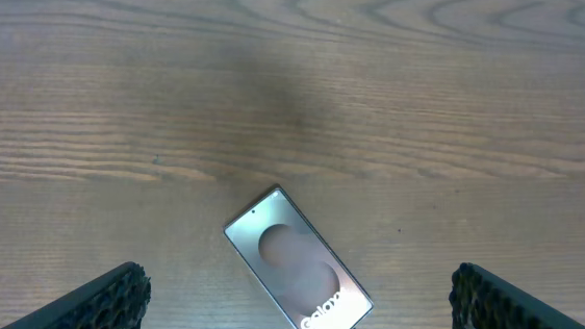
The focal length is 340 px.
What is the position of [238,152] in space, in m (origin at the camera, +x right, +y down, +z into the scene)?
(-0.062, -0.014, 0.394)

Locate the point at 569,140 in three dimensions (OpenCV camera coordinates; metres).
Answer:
(0.378, -0.033, 0.445)

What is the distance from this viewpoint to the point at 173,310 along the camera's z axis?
1.109 feet

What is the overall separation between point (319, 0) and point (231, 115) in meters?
0.214

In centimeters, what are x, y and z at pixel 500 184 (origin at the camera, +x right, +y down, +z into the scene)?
(26.1, 2.5, 41.4)

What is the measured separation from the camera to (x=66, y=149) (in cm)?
37.6

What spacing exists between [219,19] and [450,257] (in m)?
0.412

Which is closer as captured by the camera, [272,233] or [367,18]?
[272,233]

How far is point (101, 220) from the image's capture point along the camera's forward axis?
0.357m

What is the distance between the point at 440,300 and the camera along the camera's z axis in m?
0.366

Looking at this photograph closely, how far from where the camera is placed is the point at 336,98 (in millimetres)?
428

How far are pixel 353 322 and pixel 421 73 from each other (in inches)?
12.82

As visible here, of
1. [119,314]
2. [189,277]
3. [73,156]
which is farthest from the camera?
[73,156]

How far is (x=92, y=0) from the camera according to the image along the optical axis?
1.429ft

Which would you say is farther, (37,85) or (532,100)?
(532,100)

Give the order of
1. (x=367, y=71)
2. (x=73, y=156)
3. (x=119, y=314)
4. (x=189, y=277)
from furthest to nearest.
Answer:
(x=367, y=71)
(x=73, y=156)
(x=189, y=277)
(x=119, y=314)

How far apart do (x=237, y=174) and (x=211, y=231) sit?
0.069m

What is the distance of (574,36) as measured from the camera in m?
0.504

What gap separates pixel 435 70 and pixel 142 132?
1.266ft

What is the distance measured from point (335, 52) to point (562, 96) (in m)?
0.333

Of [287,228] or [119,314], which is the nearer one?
[119,314]

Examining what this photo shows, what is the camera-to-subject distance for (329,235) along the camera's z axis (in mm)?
375

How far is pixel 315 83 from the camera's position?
1.417 feet
